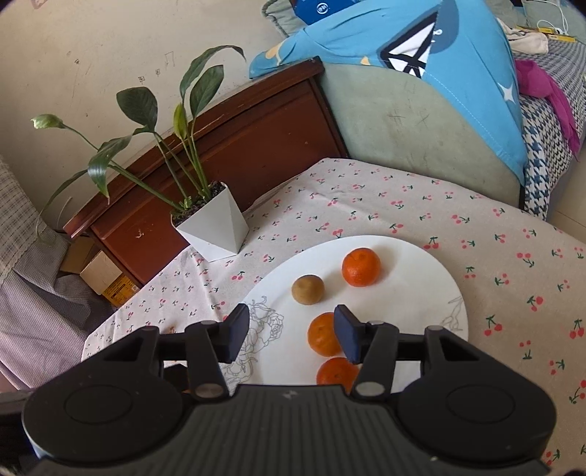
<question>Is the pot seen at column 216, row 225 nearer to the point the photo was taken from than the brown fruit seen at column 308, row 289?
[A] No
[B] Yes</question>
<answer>[A]</answer>
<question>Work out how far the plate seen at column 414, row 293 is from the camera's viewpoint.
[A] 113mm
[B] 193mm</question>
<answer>[B]</answer>
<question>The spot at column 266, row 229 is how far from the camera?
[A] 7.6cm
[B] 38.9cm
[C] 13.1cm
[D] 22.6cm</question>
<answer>[B]</answer>
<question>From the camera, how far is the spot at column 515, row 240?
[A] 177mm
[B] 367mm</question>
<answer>[A]</answer>
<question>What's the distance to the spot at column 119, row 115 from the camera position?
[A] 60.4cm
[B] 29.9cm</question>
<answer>[A]</answer>
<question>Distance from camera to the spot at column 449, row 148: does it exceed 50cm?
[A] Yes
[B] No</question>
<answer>[B]</answer>
